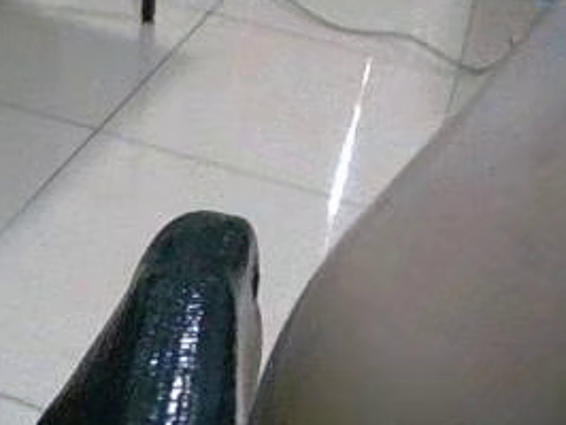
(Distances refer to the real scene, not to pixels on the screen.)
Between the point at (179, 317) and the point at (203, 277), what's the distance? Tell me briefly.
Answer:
About 0.7 centimeters, straight-line.
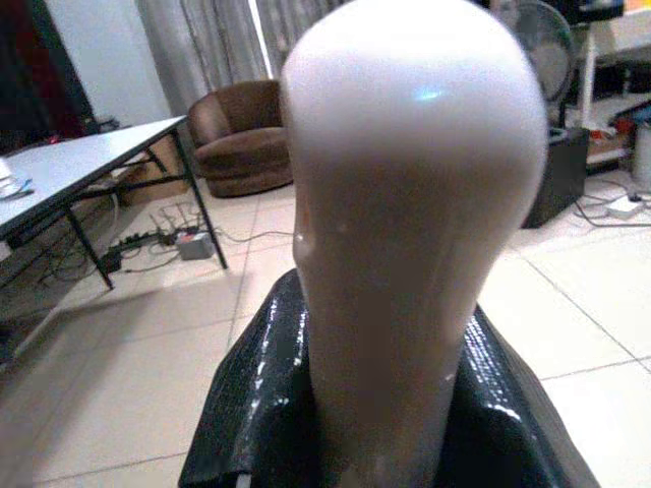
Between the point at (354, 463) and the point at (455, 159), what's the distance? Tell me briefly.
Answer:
About 4.6 centimeters, straight-line.
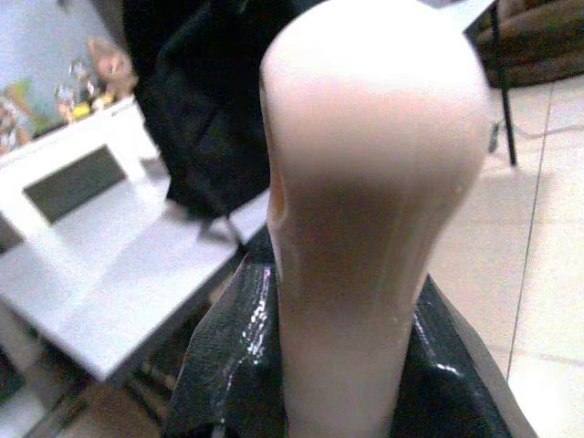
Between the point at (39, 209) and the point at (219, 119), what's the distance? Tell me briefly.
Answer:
About 69.7 centimeters, straight-line.
